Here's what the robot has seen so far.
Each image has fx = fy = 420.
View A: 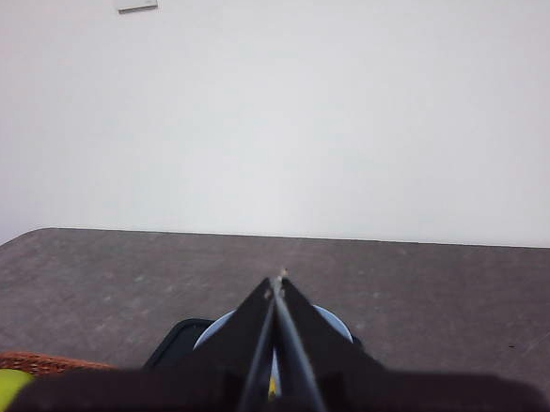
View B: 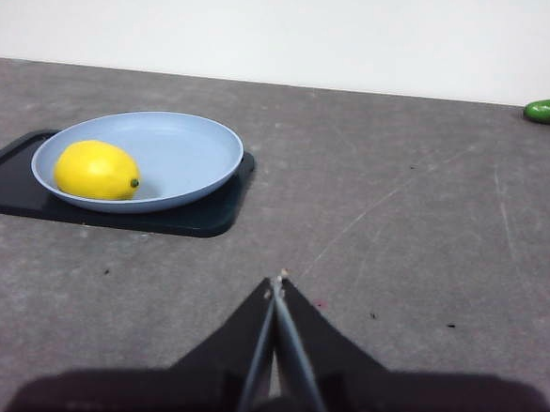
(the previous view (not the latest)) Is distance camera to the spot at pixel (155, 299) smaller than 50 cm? no
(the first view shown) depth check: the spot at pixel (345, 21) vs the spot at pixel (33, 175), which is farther the spot at pixel (33, 175)
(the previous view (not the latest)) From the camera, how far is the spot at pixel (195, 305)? 66.9 cm
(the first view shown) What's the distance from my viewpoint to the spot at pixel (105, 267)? 81.9 cm
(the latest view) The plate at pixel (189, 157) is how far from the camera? 46.0 cm
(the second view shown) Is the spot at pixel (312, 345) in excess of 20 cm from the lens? no
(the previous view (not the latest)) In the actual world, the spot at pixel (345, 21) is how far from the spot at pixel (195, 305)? 52.9 cm
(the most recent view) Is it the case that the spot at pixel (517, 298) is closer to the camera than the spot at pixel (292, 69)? yes
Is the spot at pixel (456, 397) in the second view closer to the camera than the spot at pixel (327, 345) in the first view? yes
